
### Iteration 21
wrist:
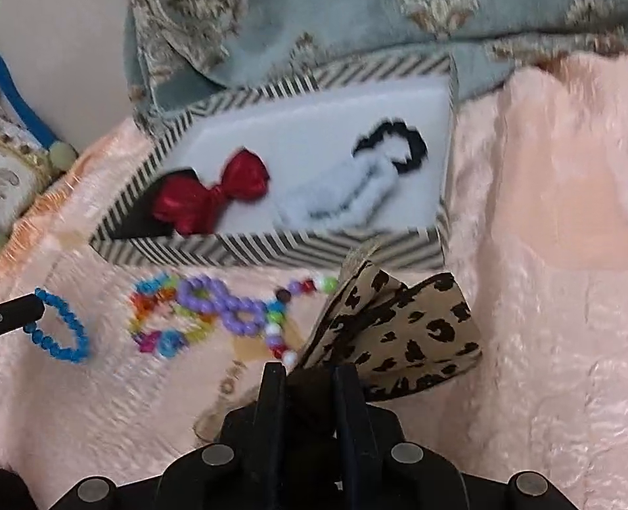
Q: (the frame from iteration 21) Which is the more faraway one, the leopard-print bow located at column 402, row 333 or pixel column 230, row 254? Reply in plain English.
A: It's pixel column 230, row 254.

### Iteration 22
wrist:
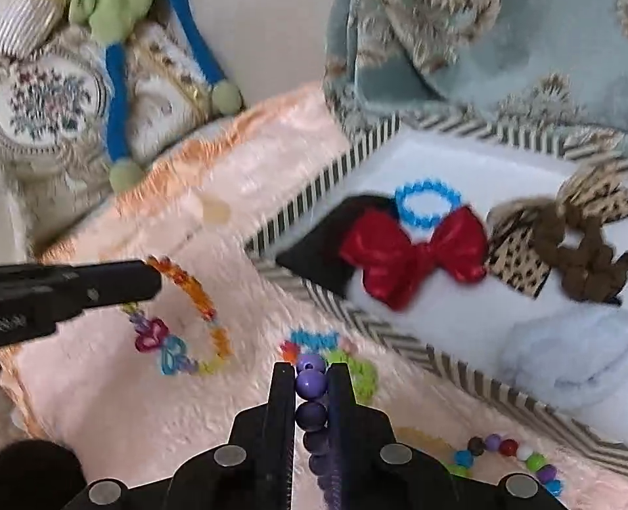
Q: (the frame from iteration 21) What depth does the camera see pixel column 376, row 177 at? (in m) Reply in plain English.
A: It's roughly 0.260 metres from the lens.
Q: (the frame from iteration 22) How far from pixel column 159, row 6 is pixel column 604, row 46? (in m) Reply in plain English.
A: ~0.877 metres
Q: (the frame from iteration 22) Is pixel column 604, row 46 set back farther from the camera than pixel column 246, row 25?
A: no
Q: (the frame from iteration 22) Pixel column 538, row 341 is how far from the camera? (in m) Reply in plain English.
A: Maybe 0.177 metres.
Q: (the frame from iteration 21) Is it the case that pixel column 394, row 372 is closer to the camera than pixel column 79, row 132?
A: yes
